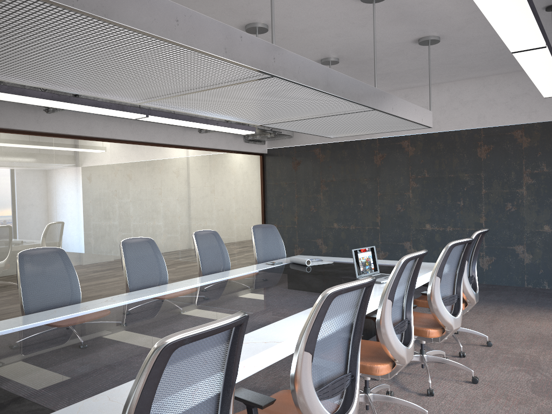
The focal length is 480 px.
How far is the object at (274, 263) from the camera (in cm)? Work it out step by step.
Opposite edges: (266, 263), (282, 263)
Actual size ≈ 18.6 cm
Apparent size = 282 - 266 = 16 px
Depth = focal length · actual size / apparent size = 480 · 18.6 / 16 = 558.0 cm
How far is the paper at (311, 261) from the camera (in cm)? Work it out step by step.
Opposite edges: (288, 259), (333, 263)
Actual size ≈ 51.2 cm
Apparent size = √((333 - 288)² + (263 - 259)²) = 45 px
Depth = focal length · actual size / apparent size = 480 · 51.2 / 45 = 546.1 cm
